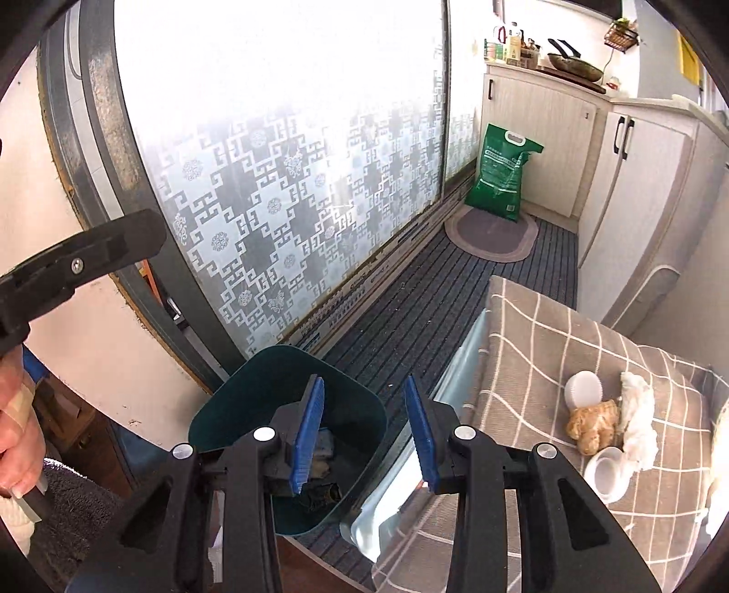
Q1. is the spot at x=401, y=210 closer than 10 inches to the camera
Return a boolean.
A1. false

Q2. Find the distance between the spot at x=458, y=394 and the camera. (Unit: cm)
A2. 18.3 centimetres

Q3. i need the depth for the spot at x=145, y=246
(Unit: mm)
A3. 79 millimetres

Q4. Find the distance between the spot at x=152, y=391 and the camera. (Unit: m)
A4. 0.294 metres

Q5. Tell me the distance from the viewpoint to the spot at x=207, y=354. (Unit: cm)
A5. 43.5 centimetres

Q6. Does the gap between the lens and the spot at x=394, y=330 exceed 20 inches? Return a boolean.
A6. true

